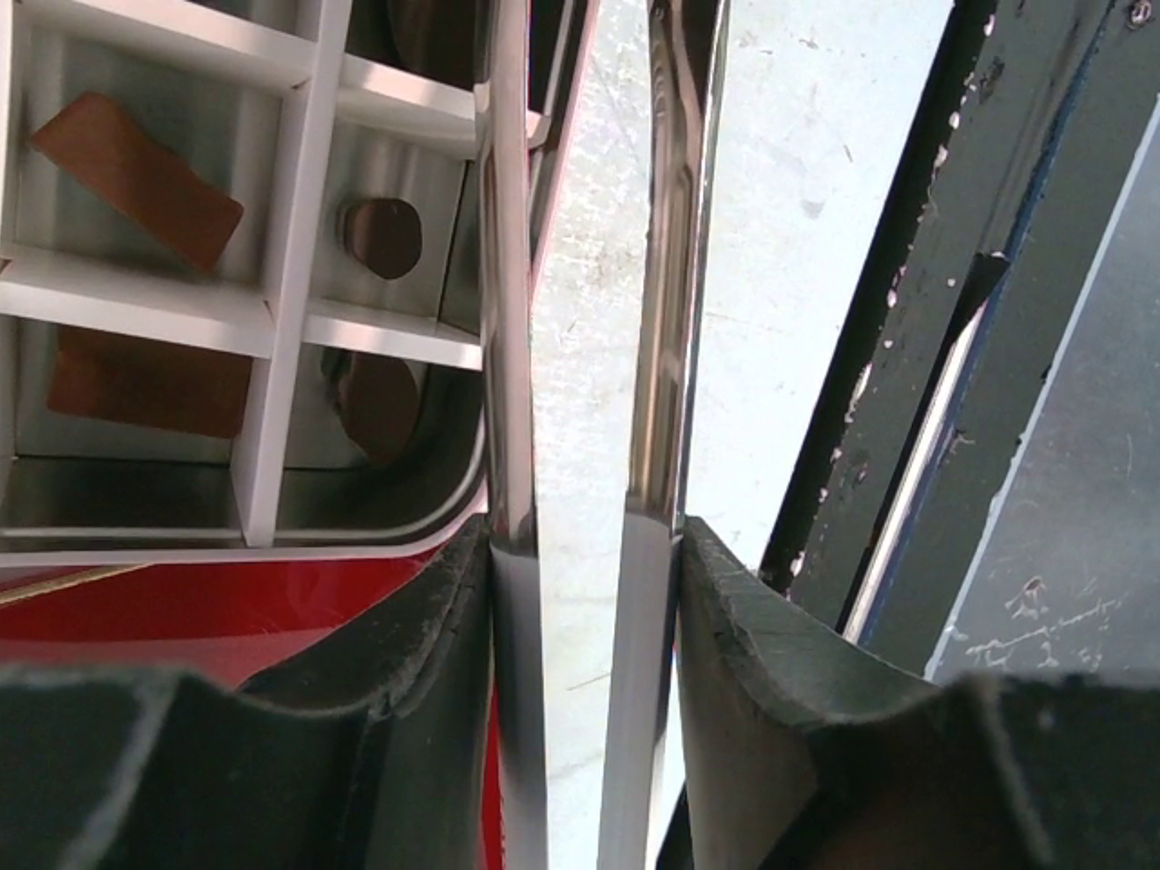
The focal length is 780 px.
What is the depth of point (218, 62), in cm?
14.3
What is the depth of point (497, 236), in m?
0.112
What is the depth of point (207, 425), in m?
0.168
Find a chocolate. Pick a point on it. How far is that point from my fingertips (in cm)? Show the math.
Where the fingertips would meet: at (589, 529), depth ≈ 14.9 cm
Chocolate: at (91, 140), depth ≈ 14.2 cm
Forward = object depth - fingertip depth = 14.2 - 14.9 = -0.7 cm
Right of the fingertips ≈ -9.1 cm
Down from the fingertips ≈ -7.2 cm
Straight-line distance = √(forward² + right² + down²) = √((-0.7)² + (-9.1)² + (-7.2)²) = 11.6 cm
